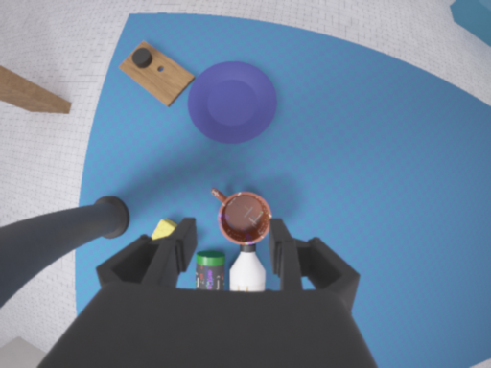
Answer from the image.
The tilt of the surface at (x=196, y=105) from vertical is 76°.
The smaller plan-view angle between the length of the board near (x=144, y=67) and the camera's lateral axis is 40°.
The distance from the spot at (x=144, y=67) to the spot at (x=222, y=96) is 0.189 metres.
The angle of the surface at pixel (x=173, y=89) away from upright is 89°.
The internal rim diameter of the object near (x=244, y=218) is 0.079 metres.
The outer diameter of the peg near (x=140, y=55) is 0.042 metres.
